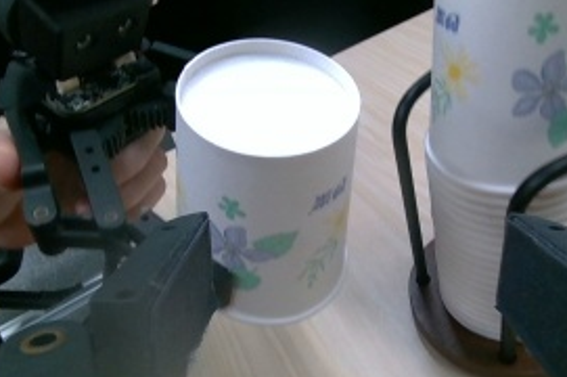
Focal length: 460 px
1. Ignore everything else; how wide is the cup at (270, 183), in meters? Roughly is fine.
I'd say 0.05 m.
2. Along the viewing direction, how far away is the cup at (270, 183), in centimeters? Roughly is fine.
12 cm, roughly.
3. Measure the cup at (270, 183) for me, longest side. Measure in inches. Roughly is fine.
4 in or so.
